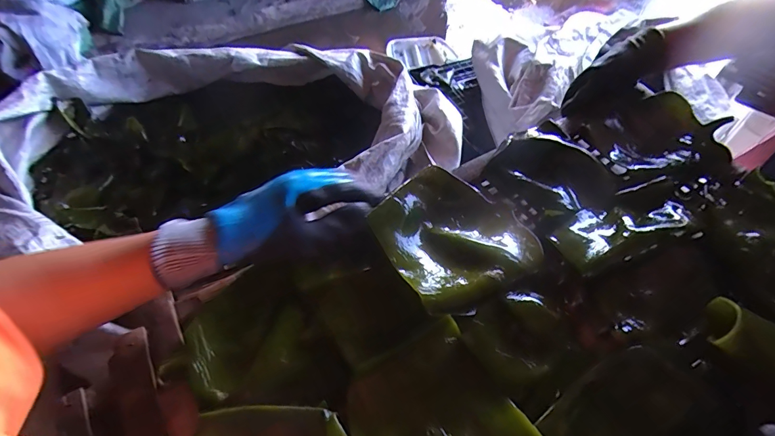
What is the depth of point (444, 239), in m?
0.454
